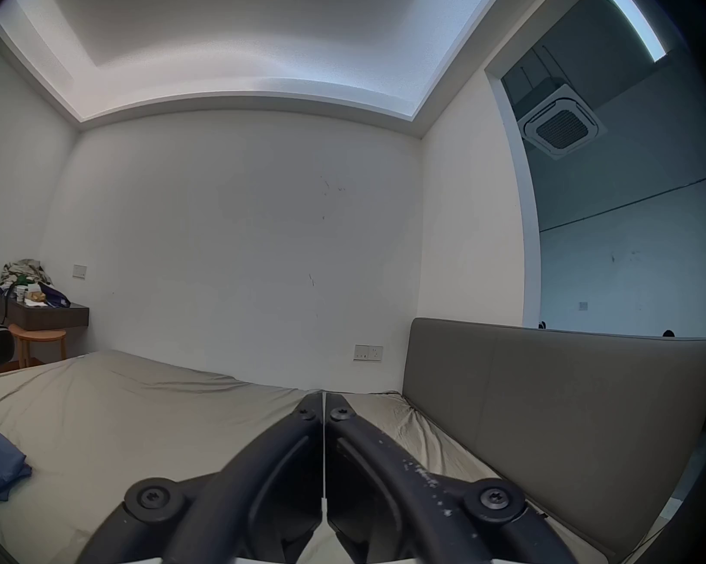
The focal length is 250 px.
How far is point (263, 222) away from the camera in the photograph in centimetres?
138.5

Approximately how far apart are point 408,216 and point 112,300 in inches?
83.18

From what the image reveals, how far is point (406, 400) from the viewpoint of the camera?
4.338 ft

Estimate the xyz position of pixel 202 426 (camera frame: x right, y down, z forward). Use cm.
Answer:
(-53.7, 53.2, 67.5)

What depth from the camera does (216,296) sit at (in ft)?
4.218

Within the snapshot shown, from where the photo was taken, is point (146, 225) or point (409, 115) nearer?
point (146, 225)

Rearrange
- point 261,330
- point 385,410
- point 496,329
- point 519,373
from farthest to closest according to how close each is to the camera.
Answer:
point 261,330
point 385,410
point 496,329
point 519,373

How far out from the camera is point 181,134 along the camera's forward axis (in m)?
1.298

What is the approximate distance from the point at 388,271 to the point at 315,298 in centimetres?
47.7

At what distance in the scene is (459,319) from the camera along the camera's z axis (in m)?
1.101

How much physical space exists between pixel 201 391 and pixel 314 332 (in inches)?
27.90

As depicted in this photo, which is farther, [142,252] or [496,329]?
[142,252]

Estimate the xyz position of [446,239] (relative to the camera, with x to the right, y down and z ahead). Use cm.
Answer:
(52.6, -23.9, 130.6)

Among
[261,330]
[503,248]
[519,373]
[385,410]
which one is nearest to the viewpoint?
[519,373]

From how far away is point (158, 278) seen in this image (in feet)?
3.957

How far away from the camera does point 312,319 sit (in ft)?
4.578

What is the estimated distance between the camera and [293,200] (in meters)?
1.436

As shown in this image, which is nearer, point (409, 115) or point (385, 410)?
point (385, 410)

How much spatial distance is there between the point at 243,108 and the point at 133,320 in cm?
169.6

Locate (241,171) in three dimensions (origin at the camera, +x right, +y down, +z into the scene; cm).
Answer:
(-70.7, -72.8, 138.0)

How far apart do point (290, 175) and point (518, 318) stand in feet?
4.757

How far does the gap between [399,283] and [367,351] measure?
46.2cm

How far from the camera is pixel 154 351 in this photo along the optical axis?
115.5 centimetres
